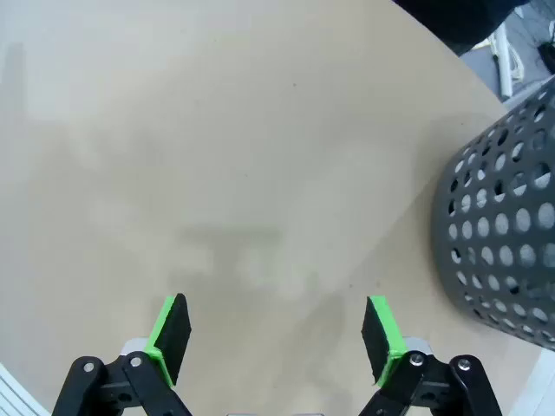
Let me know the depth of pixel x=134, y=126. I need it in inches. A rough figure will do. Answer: Around 10 inches
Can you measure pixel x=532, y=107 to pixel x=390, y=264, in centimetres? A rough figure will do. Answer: Around 18 centimetres
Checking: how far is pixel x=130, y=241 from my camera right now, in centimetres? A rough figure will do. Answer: Around 23 centimetres
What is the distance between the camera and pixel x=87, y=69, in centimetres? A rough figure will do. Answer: Around 24 centimetres
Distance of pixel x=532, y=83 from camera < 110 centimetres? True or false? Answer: False
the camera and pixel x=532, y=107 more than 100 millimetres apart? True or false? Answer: True
